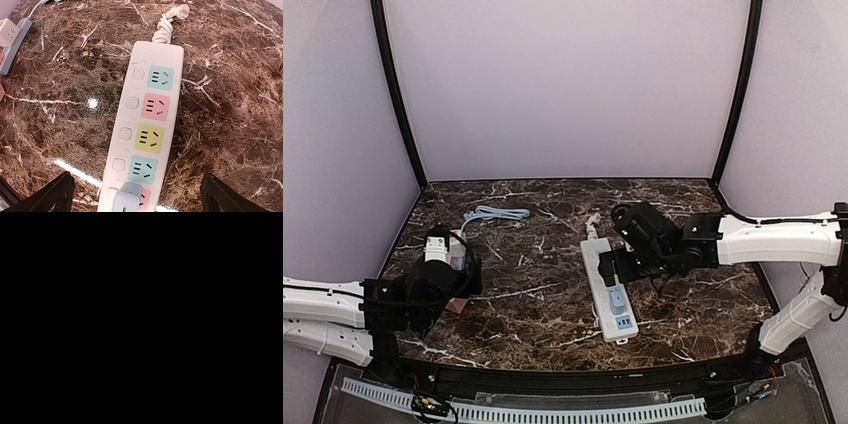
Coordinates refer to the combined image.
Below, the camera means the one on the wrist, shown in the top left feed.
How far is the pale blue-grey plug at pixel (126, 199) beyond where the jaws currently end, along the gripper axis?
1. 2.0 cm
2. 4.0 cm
1.
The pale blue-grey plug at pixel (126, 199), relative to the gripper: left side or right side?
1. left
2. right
1.
